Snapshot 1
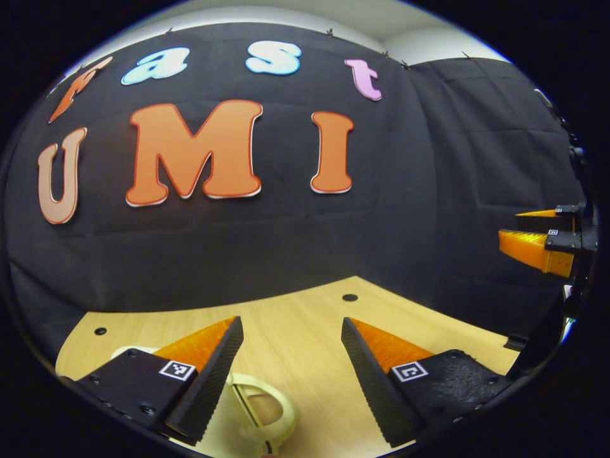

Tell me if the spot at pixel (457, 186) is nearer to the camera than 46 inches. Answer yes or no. Yes.
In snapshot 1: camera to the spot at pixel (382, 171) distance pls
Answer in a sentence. The spot at pixel (382, 171) lies at roughly 27.5 inches from the camera.
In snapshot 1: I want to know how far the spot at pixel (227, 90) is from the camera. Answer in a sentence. Measured from the camera, the spot at pixel (227, 90) is 16.5 inches away.
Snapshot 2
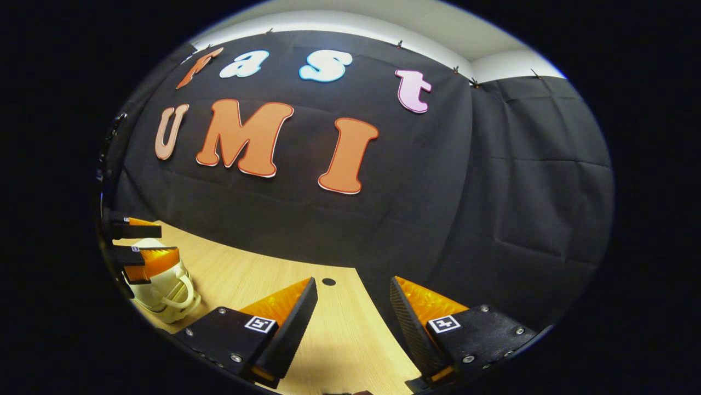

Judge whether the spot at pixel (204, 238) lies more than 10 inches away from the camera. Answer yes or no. Yes.
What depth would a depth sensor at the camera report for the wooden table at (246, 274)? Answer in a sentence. The wooden table at (246, 274) appears at a camera distance of 19.0 inches.
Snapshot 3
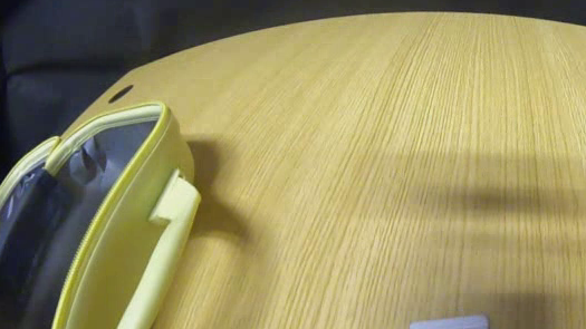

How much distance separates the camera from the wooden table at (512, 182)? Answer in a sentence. The wooden table at (512, 182) has a depth from the camera of 7.2 inches.
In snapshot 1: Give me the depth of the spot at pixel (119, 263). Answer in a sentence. The camera depth at the spot at pixel (119, 263) is 15.4 inches.
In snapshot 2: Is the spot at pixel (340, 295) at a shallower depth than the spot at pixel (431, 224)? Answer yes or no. Yes.
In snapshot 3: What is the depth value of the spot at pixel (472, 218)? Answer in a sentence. Seen from the camera, the spot at pixel (472, 218) lies at a depth of 6.8 inches.
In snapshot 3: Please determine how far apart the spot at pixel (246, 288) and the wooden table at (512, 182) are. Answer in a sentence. distance from the spot at pixel (246, 288) to the wooden table at (512, 182) is roughly 6.8 inches
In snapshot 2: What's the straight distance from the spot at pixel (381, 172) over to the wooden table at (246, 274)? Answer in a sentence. Measured in 3D, the distance from the spot at pixel (381, 172) to the wooden table at (246, 274) is 25.3 inches.
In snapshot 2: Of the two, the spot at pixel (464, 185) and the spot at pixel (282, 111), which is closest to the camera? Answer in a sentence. Weighing the spot at pixel (464, 185) against the spot at pixel (282, 111) for camera distance, the nearer is the spot at pixel (282, 111).
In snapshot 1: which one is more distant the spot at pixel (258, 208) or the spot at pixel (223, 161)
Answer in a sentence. Given the spot at pixel (258, 208) and the spot at pixel (223, 161), the farther one from the lens is the spot at pixel (258, 208).
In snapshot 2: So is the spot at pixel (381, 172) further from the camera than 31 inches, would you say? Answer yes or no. No.
